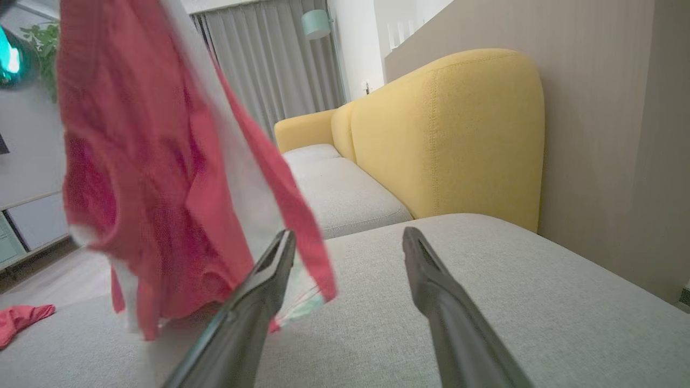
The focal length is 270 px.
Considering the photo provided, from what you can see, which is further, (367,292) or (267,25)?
(267,25)

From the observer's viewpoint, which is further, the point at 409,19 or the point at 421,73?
the point at 409,19

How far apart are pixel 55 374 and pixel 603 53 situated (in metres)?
0.981

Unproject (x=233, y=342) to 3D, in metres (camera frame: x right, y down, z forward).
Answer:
(-0.028, 0.032, 0.066)

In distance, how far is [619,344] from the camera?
8.49 inches

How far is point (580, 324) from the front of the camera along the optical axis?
0.240m

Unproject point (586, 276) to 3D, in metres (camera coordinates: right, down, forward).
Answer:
(0.283, 0.071, 0.301)

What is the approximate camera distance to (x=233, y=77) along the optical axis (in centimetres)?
332.2

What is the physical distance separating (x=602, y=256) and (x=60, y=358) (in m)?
0.964

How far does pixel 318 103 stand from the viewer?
3.565 m

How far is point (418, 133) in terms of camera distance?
0.639 m

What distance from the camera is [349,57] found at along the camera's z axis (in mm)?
2696

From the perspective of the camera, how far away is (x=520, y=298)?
282mm

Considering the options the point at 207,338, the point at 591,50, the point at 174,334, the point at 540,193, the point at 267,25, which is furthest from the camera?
the point at 267,25

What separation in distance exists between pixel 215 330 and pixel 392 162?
2.772 ft

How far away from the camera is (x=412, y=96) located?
65.1cm

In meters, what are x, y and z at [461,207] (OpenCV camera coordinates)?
(0.283, -0.021, 0.648)

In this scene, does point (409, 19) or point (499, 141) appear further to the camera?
point (409, 19)

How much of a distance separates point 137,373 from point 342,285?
9.44 inches

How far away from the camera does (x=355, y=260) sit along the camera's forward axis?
0.408 m

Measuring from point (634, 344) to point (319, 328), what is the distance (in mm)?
285

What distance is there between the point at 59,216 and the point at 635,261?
320.1 centimetres

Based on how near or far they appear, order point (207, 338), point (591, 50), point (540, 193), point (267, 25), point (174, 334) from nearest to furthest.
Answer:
point (207, 338)
point (174, 334)
point (591, 50)
point (540, 193)
point (267, 25)
